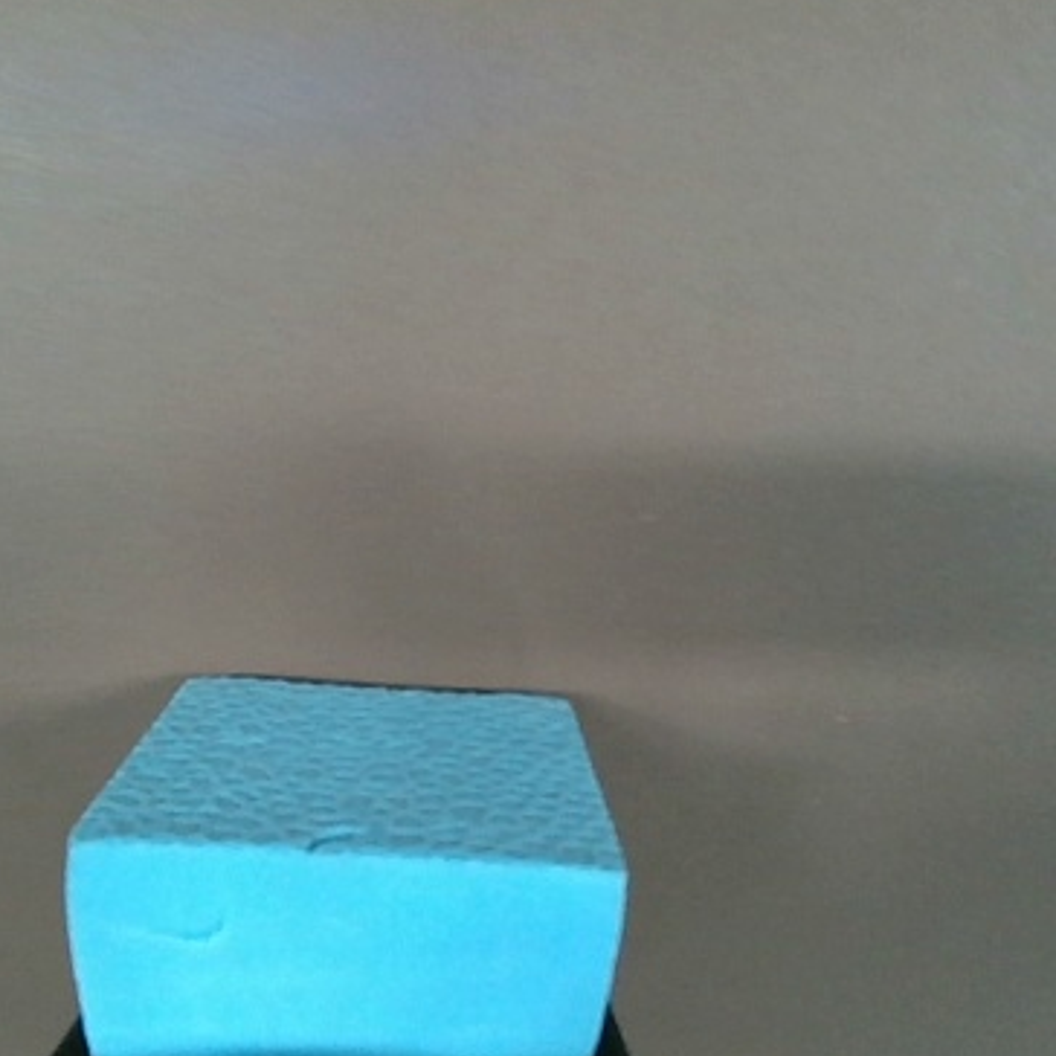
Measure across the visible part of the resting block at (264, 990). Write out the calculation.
Real span ≈ 5.9 cm
Edges: (79, 990), (607, 990)
Span in the image = 607 − 79 = 528 px
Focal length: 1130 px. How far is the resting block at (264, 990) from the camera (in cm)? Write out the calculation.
Depth = focal length × real span ÷ span in the image = 1130 × 5.9 ÷ 528 = 12.6 cm
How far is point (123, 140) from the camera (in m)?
0.158
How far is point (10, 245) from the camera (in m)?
0.162
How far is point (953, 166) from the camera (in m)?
0.160
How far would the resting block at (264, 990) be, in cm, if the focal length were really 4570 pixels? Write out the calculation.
Depth = focal length × real span ÷ span in the image = 4570 × 5.9 ÷ 528 = 51.1 cm
